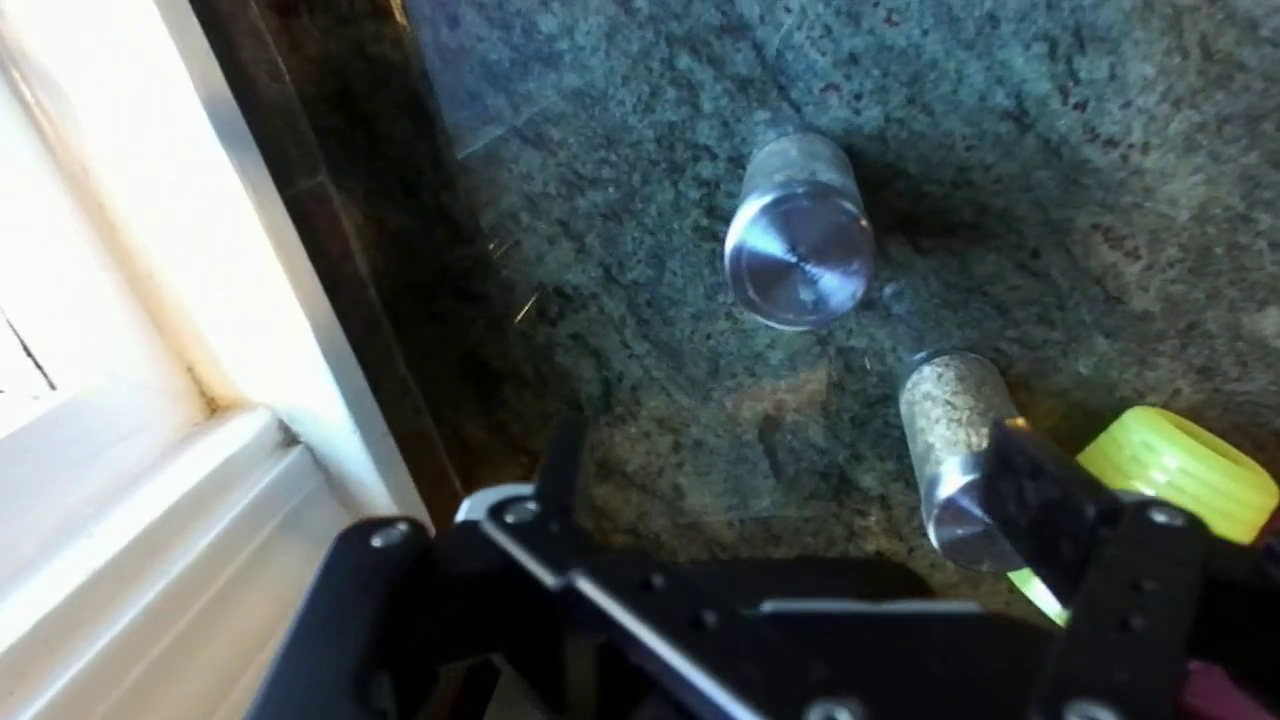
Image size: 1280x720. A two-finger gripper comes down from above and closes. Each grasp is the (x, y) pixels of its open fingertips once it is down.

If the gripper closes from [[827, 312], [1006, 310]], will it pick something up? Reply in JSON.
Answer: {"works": false, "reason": "finger_hits_object"}

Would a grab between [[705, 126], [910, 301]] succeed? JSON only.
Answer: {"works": true}

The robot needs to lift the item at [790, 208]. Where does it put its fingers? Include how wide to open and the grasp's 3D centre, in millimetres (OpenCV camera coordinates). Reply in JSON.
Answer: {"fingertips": [[701, 239], [903, 224]], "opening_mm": 65, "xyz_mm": [51, -43, 242]}

